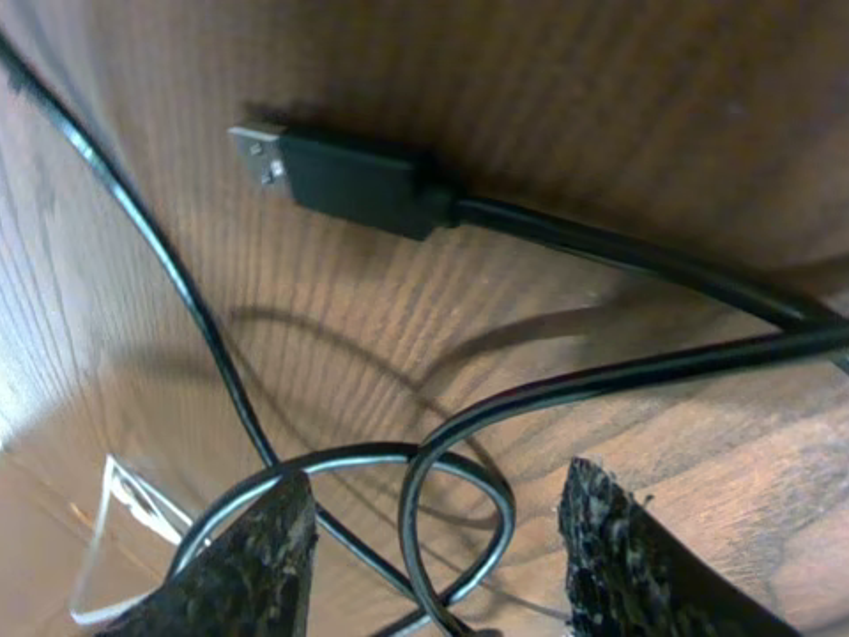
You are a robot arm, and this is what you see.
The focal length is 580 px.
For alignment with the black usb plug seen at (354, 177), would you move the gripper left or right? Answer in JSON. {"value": "left"}
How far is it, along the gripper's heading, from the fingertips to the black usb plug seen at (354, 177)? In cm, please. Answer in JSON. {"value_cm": 2.4}
